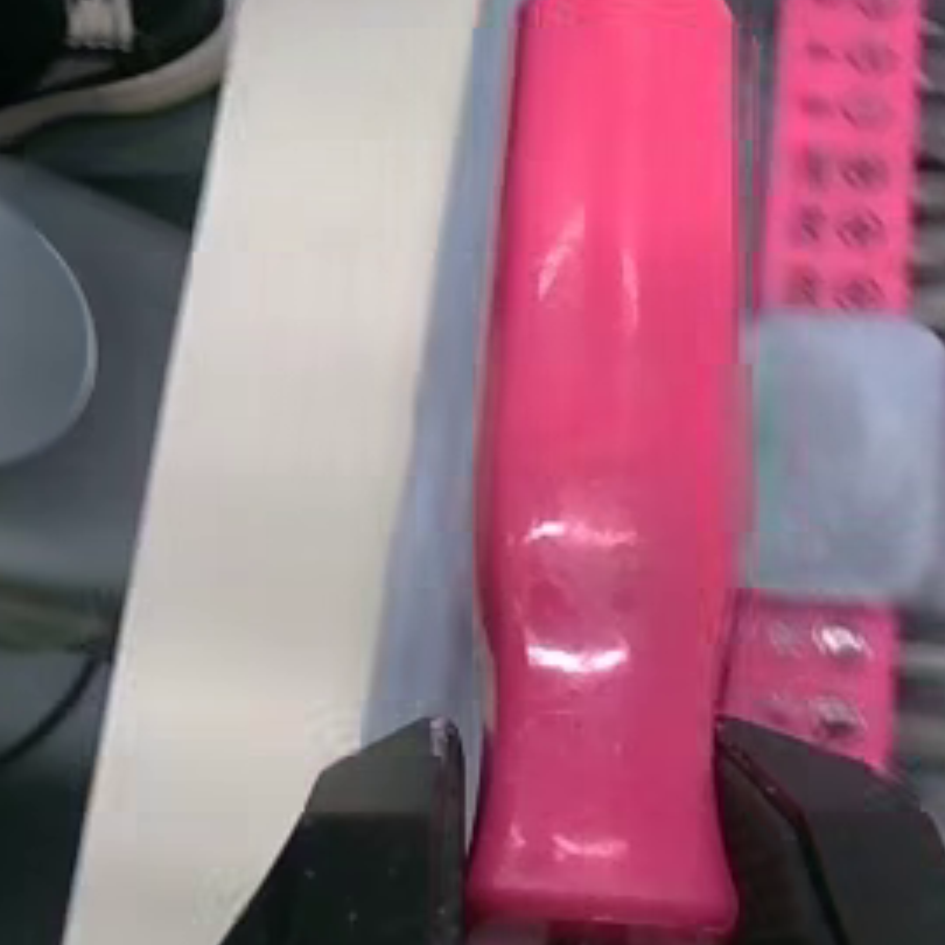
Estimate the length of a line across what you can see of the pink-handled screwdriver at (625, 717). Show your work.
Actual size ~ 1.5 cm
Opposite edges: (492, 714), (712, 720)
Size in the image = sqrt((712 - 492)**2 + (720 - 714)**2) = 220 px
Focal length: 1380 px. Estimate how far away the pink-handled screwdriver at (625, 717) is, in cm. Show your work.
Distance = focal length * actual size / size in the image = 1380 * 1.5 / 220 = 9.4 cm
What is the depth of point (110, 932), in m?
0.151
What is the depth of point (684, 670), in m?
0.091
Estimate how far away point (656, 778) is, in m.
0.087
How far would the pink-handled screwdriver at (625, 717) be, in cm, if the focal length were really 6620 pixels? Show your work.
Distance = focal length * actual size / size in the image = 6620 * 1.5 / 220 = 45.1 cm
